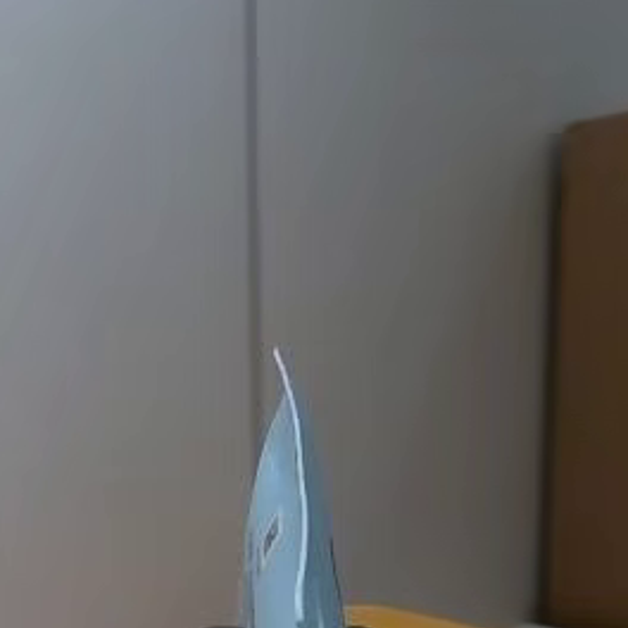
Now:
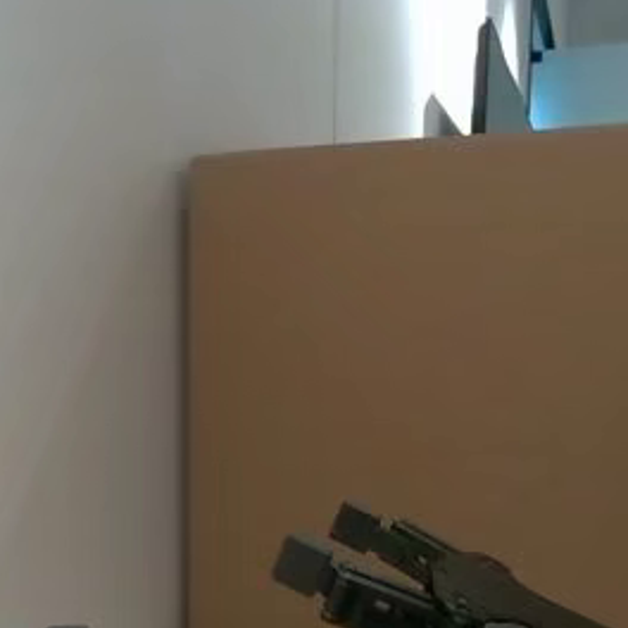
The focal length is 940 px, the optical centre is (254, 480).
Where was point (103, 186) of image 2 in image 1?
[481, 160]
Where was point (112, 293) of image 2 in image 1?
[486, 265]
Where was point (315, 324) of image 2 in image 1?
out of view
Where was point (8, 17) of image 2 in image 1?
[401, 7]
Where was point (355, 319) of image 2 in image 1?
out of view
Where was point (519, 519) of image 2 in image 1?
out of view
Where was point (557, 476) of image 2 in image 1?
out of view
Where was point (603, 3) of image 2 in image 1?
out of view
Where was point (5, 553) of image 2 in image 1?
[382, 509]
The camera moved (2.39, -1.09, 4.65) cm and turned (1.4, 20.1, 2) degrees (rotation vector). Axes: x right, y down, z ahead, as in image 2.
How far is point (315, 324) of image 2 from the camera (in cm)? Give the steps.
Match in image 1: out of view, so can't triangulate
Depth ≈ 89.9 cm
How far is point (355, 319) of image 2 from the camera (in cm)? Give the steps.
Match in image 1: out of view, so can't triangulate
Depth ≈ 88.4 cm
